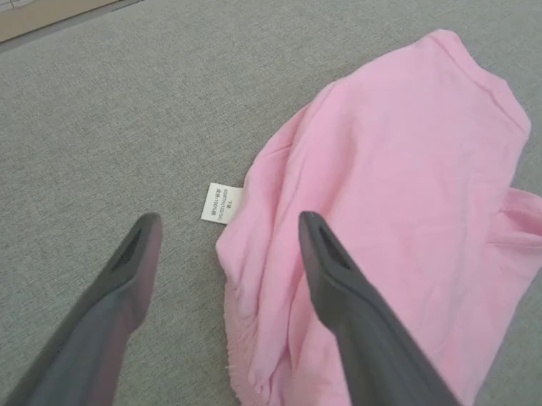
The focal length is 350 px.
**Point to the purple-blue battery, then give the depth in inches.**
Not found.

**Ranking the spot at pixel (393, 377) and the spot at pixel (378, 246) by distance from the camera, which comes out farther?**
spot at pixel (378, 246)

